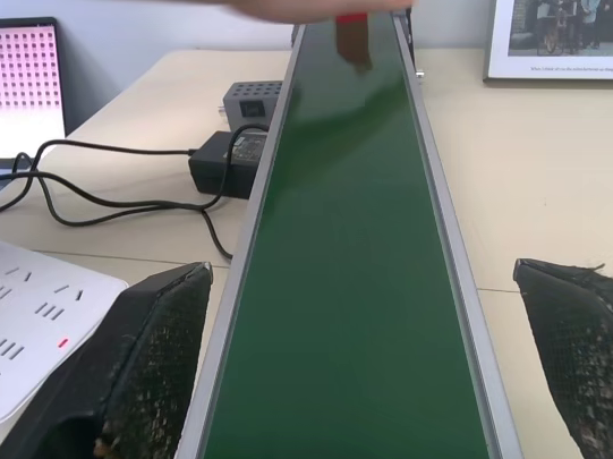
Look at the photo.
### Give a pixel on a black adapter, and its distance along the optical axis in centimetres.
<229, 166>, 34.7cm

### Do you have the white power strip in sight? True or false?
True.

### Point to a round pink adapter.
Can't see any round pink adapter.

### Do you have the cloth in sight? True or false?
False.

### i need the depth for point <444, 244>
18.6cm.

